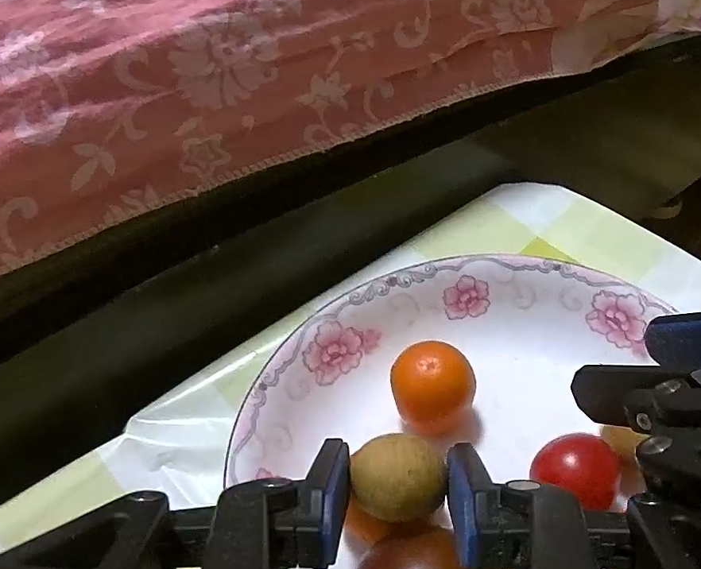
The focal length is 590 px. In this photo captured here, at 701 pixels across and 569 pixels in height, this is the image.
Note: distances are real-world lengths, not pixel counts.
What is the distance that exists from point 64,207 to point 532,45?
244 millimetres

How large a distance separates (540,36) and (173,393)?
257mm

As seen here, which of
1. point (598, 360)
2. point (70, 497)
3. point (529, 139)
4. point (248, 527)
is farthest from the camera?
point (529, 139)

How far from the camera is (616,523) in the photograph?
0.091 metres

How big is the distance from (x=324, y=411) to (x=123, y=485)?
8.2 centimetres

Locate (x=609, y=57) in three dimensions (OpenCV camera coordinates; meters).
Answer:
(0.159, -0.145, 0.327)

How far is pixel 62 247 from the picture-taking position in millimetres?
201

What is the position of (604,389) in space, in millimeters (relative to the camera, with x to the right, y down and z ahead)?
(73, 30, 157)

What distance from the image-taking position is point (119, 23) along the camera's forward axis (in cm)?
18.9

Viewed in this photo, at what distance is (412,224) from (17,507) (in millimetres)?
221

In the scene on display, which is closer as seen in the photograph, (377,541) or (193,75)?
(377,541)

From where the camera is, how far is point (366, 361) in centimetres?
22.5

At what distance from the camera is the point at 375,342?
0.746 ft

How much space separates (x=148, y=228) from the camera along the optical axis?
0.223 metres

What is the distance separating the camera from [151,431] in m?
0.216

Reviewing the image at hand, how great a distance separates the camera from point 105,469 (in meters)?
0.205

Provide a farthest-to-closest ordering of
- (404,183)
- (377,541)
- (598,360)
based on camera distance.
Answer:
(404,183) → (598,360) → (377,541)

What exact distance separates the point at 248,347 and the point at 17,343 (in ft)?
0.315

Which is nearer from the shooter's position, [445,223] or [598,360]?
[598,360]

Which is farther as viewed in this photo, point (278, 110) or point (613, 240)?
point (613, 240)

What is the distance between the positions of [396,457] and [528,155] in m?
0.233

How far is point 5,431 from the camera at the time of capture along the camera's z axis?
20.4 centimetres

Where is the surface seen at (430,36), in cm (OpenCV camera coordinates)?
(3.5, -11.6, 25.7)
